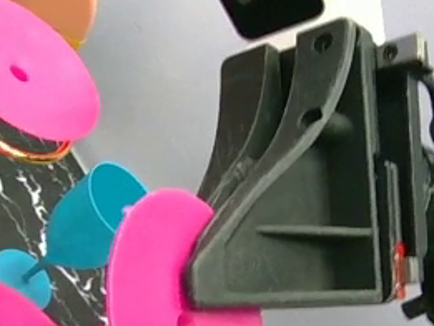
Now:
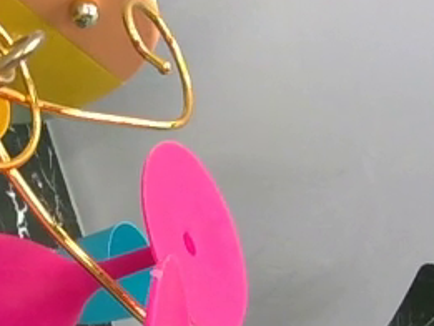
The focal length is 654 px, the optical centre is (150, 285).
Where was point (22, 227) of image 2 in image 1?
[39, 206]
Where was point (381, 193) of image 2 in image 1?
hidden
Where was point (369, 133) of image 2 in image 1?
hidden
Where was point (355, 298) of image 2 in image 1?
hidden
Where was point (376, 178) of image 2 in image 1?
hidden
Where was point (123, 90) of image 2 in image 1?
[109, 61]
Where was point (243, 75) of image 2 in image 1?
[208, 8]
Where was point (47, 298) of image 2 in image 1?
out of view
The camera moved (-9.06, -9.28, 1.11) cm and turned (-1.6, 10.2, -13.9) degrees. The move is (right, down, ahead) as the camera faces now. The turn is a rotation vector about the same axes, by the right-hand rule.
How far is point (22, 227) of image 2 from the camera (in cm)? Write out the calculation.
Match in image 1: (39, 206)
Lens distortion: small
Without the rotation = (39, 206) rotated by (1.6, -10.2, 13.9) degrees = (-59, 143)
Disparity in y = 143 − 227 = -84 px
Pixels from centre = 143 − 285 = -142 px
Depth = (focal length × move down − pixels from centre × move ahead) / disparity = (654 × (-9.28) − (-142) × 1.11) / (-84) = (-6069.12 − (-157.62)) / (-84) = -5911.5 / (-84) = 70.4 cm
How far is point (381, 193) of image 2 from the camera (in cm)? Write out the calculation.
Match in image 1: hidden, so can't triangulate
Estimated depth ≈ 67.6 cm
